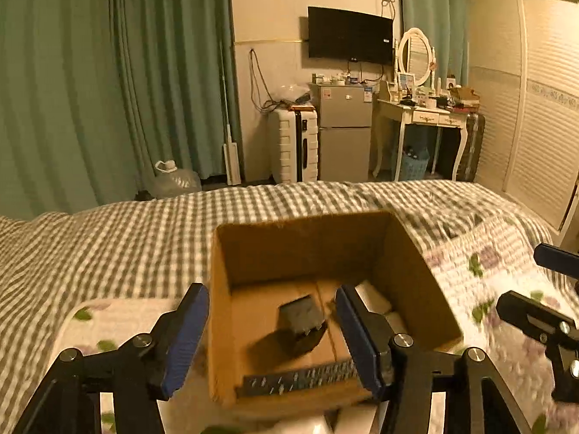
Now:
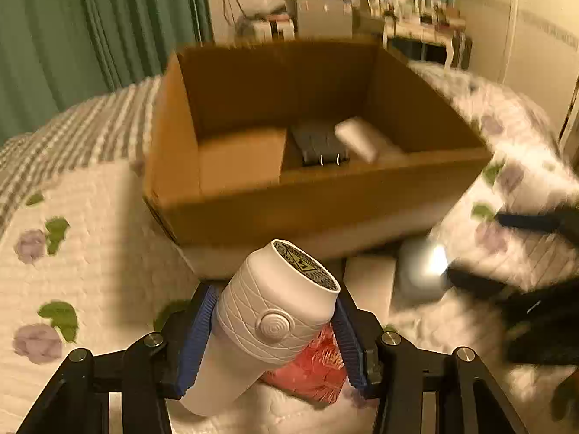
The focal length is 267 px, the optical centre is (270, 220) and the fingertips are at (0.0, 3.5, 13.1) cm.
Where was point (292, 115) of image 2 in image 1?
[311, 275]
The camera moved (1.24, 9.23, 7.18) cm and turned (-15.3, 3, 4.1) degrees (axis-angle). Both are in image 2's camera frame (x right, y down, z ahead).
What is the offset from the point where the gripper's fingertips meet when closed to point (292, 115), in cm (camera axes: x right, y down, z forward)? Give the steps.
In image 1: (311, 275)
Lens distortion: too large to triangulate
Depth ~ 28.9 cm
Right of the camera ~ 2.6 cm
Down from the camera ~ -12.1 cm
From the fingertips = (right, down, depth) - fingertips = (2.6, -12.1, 28.9) - (0.0, 3.5, 13.1) = (2.6, -15.6, 15.8) cm
Between the fingers? no
